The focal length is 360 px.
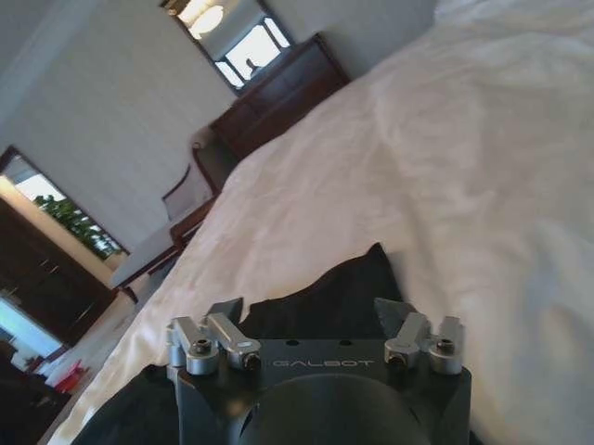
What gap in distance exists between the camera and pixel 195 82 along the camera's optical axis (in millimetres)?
3410

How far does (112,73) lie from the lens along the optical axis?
345.8cm

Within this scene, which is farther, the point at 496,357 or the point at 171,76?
the point at 171,76

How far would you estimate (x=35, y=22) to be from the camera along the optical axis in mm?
3116

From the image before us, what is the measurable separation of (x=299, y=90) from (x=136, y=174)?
82.74 inches

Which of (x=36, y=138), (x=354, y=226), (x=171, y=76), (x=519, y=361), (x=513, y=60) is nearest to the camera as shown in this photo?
(x=519, y=361)

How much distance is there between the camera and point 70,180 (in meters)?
4.07

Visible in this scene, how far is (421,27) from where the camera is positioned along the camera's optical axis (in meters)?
2.99

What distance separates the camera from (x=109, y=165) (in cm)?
392.4

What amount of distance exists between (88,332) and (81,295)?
0.54 meters

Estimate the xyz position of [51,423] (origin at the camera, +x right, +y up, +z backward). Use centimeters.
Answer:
(-194.7, -159.4, -291.7)

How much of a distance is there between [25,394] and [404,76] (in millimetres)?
3566

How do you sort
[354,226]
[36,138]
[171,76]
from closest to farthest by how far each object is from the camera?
[354,226], [171,76], [36,138]

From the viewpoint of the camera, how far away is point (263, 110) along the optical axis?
3.01 m

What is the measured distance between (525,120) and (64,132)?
4407mm

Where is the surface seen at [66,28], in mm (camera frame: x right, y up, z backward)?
(-2066, 1810, -3289)

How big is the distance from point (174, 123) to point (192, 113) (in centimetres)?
22.2

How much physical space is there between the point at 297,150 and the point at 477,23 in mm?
512

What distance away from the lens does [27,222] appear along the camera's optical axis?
4.47m

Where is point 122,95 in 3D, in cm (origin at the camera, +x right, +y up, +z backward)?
(-167.0, 128.3, -355.2)

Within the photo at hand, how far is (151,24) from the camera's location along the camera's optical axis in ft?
10.54

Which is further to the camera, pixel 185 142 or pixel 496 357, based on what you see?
pixel 185 142

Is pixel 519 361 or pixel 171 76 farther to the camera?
pixel 171 76
